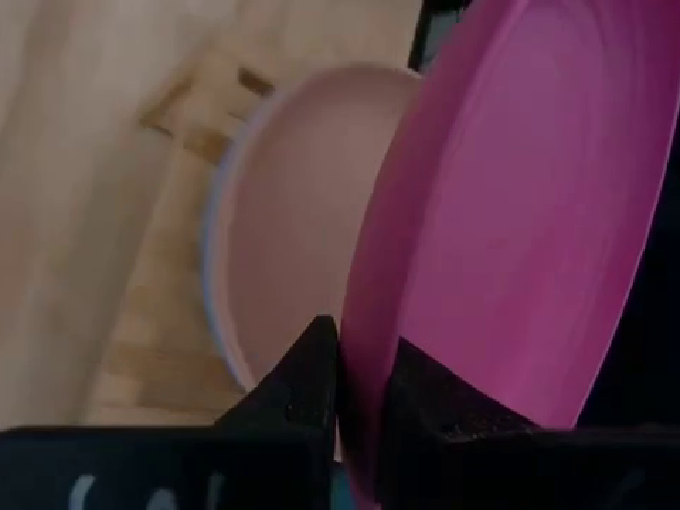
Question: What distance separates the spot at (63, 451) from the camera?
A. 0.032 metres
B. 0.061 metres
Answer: A

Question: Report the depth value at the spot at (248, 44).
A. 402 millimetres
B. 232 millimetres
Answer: B

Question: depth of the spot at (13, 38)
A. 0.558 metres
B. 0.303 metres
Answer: B

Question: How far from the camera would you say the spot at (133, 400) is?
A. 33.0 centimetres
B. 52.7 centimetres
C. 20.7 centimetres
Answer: C

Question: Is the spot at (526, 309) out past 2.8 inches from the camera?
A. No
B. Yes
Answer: B

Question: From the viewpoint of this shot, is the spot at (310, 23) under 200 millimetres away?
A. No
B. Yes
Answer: A

